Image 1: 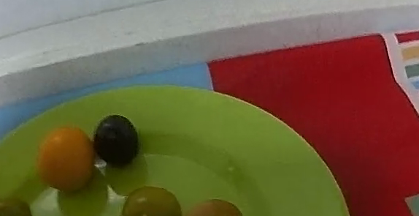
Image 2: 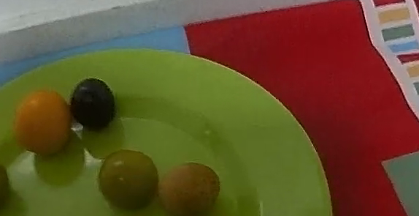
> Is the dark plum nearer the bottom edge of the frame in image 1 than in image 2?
Yes.
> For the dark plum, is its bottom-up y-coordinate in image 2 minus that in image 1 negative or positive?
Positive.
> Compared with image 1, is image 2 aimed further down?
Yes.
